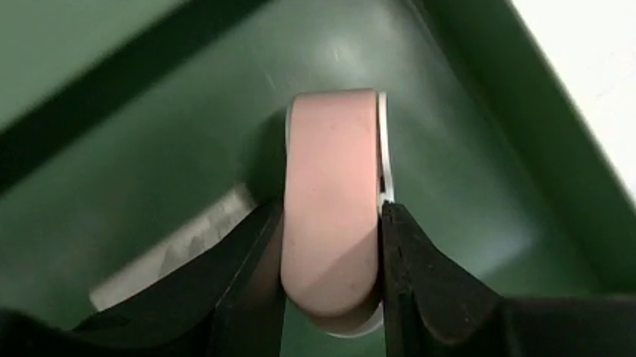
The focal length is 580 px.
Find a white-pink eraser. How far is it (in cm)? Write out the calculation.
Position in the image: (335, 203)
Endpoints: (333, 335), (341, 91)
Span in the image = sqrt((341 - 333)^2 + (335 - 91)^2) = 244 px
Real span: about 5.9 cm
Distance = focal length * real span / span in the image = 580 * 5.9 / 244 = 14.0 cm
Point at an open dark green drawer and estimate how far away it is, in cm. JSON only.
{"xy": [501, 158], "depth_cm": 19.9}
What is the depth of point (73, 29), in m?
0.118
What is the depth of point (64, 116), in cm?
17.9
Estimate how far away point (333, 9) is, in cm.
19.2
